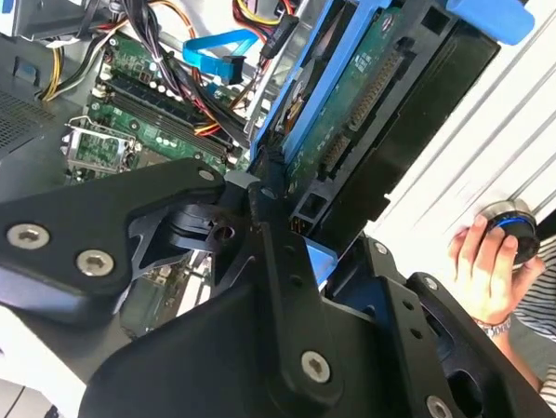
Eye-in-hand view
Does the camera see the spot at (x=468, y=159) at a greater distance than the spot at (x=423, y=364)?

yep

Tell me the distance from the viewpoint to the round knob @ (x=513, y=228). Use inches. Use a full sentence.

The distance between the lens and the round knob @ (x=513, y=228) is 17.0 inches.

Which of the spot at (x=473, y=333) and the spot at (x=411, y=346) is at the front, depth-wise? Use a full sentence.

Of the spot at (x=473, y=333) and the spot at (x=411, y=346), the lower depth value goes to the spot at (x=411, y=346).

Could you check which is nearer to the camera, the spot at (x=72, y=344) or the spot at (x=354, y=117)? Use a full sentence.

Of the two, the spot at (x=72, y=344) and the spot at (x=354, y=117), the one nearest the camera is the spot at (x=72, y=344).

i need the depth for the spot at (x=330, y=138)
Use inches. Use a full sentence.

From where the picture was taken, the spot at (x=330, y=138) is about 4.4 inches away.

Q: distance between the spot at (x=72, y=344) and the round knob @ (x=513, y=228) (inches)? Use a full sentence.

The distance separating the spot at (x=72, y=344) and the round knob @ (x=513, y=228) is roughly 19.1 inches.

